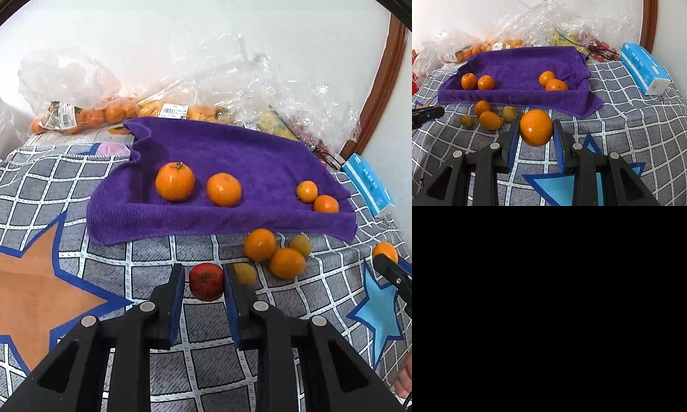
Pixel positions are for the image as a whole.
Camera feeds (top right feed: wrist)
Query: Could you tell me the width of the orange near (x=536, y=127) in millimetres?
Result: 29mm
Query: Find which of the orange near (x=536, y=127) and the purple towel near (x=517, y=67) lies farther from the camera.
Result: the purple towel
